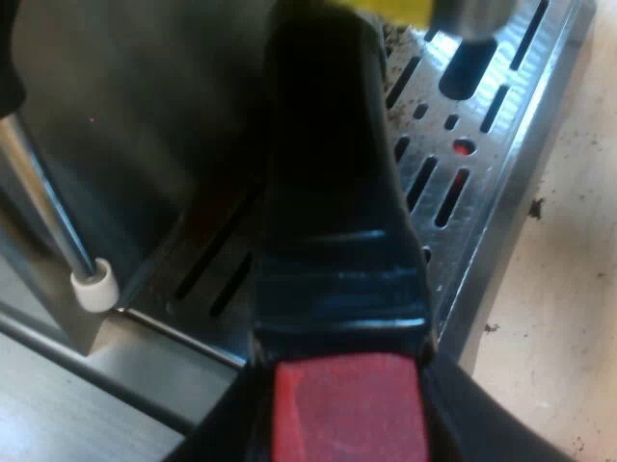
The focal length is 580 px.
Relative to the camera, the espresso machine located at (116, 125) sits at a depth of 18.2 centimetres.
The scene depth at the surface at (25, 287) is 19.8 centimetres.
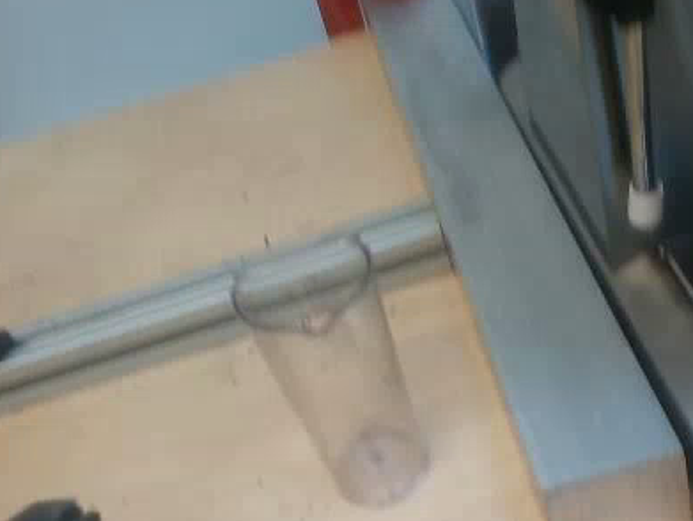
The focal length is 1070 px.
Relative to the camera, the square metal bar located at (537, 309) sits at a depth of 42.3 centimetres.
The scene depth at the surface at (594, 436) is 36.7 centimetres.
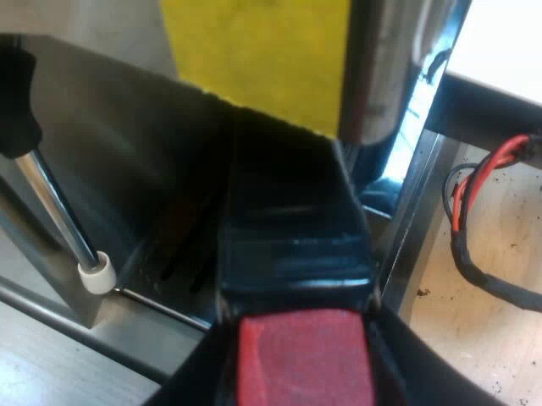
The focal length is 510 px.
Relative to the camera, the chrome cylinder located at (381, 76) sits at a depth of 6.2 centimetres.
The scene depth at the handle located at (292, 237) is 8.6 centimetres.
